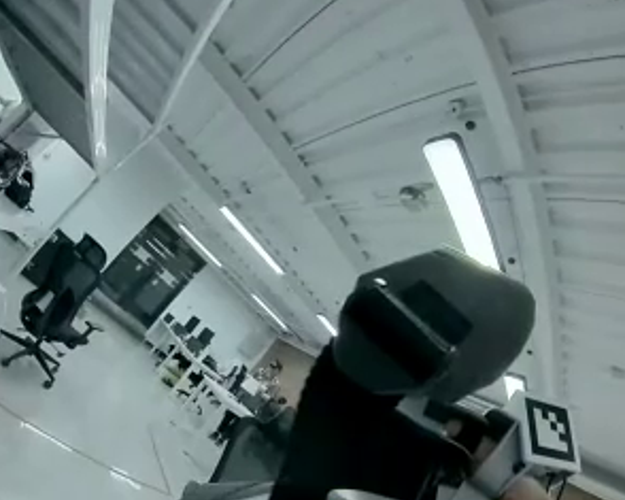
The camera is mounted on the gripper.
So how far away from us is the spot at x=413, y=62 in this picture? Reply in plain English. It's roughly 1.78 m from the lens.
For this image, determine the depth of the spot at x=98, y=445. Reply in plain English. Looks like 1.95 m.
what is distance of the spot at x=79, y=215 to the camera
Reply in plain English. Roughly 4.56 m from the viewpoint.
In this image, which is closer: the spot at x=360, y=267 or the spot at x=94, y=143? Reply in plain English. It's the spot at x=94, y=143.
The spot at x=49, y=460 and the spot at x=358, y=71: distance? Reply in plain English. It's about 3.27 m.
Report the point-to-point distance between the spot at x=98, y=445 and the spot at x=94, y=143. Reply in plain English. Straight line: 2.28 m.
